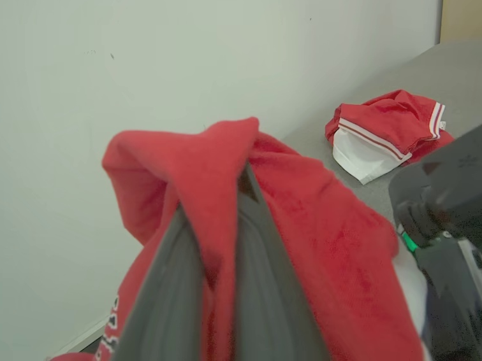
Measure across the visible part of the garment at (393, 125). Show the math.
True size ≈ 19.3 cm
Opposite edges: (333, 152), (442, 104)
Size in pixels = √((442 - 333)² + (152 - 104)²) = 119 px
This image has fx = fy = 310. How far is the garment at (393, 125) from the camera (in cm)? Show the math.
Depth = focal length × true size / size in pixels = 310 × 19.3 / 119 = 50.3 cm
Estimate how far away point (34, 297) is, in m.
0.568
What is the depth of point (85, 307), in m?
0.637
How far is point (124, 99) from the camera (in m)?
0.597
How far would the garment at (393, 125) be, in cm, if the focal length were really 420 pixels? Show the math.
Depth = focal length × true size / size in pixels = 420 × 19.3 / 119 = 68.1 cm
